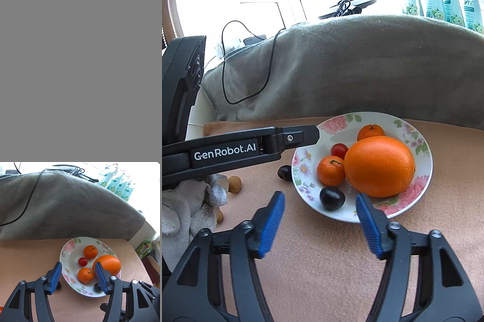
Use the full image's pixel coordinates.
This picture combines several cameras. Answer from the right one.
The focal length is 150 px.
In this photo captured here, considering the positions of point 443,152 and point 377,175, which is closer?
point 377,175

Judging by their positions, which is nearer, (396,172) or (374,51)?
(396,172)

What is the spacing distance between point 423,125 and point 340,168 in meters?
0.169

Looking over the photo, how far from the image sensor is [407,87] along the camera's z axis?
18.4 centimetres

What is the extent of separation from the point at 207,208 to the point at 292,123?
24.6 cm

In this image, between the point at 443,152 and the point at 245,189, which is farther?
the point at 245,189

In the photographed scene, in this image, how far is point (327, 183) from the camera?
17.9cm

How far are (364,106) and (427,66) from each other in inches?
5.06

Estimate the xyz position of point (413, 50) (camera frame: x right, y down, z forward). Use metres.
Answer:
(0.124, -0.147, 0.137)

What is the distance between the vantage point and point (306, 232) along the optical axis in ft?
0.526

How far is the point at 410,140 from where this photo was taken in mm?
183

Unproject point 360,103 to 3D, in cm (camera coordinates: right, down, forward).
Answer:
(6.3, -9.5, 23.7)

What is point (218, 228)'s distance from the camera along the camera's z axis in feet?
0.593

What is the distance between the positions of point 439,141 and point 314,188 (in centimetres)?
20.4

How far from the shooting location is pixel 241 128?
1.223 feet

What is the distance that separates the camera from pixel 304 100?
0.255 meters

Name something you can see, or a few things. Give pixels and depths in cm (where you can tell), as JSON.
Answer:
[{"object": "tan cloth", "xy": [454, 223]}, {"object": "red tomato", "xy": [339, 149], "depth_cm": 20.2}, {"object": "floral plate", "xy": [423, 158], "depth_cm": 15.6}, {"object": "dark plum", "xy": [332, 198], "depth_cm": 14.3}]

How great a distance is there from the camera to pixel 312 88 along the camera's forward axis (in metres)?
0.231
